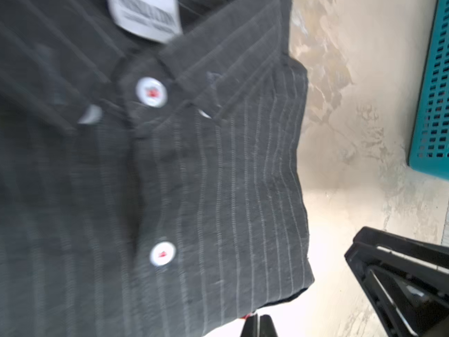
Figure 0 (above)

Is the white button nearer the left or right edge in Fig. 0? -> left
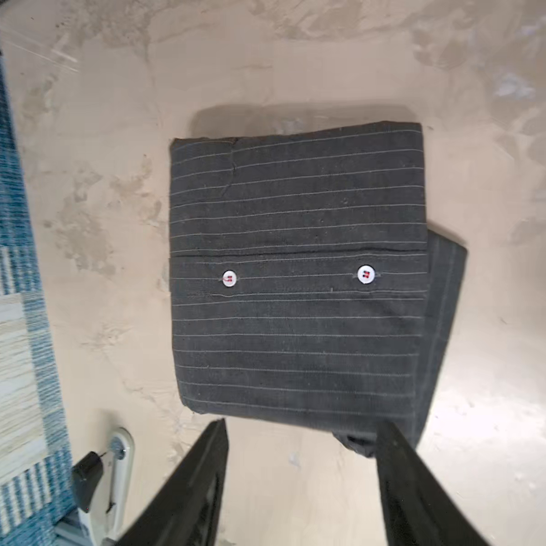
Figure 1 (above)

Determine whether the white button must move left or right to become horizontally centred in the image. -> left
